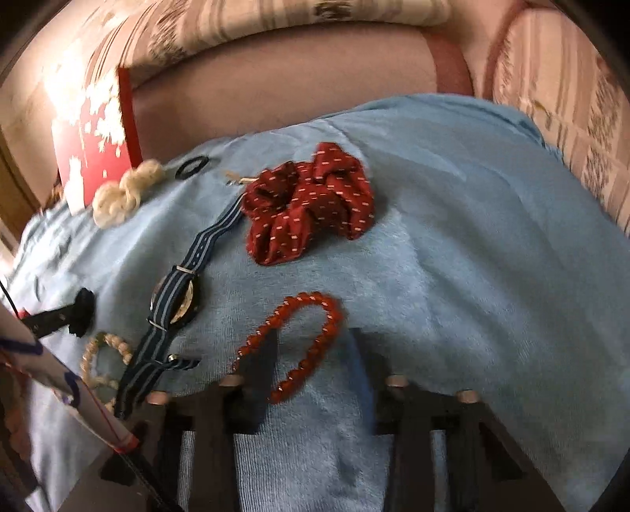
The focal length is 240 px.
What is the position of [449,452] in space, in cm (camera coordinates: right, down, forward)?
(4.3, 5.6, 5.0)

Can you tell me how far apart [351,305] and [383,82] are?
392 millimetres

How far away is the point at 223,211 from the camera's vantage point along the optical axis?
20.1 cm

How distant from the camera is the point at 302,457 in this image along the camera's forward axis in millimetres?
89

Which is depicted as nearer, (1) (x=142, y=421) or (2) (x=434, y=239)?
(1) (x=142, y=421)

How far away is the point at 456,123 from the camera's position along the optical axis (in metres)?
0.251

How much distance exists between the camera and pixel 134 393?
0.355 feet

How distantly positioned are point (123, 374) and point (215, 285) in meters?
0.093

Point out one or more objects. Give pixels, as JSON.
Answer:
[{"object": "slippery red bead bracelet", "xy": [299, 339]}]

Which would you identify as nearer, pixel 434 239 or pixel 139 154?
pixel 434 239

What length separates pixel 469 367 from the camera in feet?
0.305

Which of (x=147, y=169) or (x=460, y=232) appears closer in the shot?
(x=460, y=232)

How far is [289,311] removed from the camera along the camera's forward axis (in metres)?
0.137

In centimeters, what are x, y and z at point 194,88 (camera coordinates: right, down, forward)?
(-20.5, -32.1, 29.4)

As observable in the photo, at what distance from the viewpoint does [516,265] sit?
117mm

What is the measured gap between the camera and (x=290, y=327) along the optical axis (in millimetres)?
131

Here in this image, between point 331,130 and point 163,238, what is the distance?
0.234 metres
